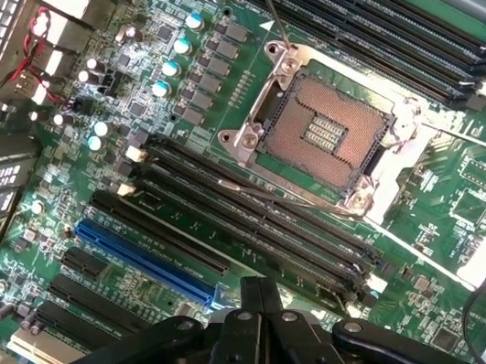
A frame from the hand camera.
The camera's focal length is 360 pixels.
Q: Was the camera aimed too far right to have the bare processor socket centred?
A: no
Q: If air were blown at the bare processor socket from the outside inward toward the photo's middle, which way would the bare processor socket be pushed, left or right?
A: left
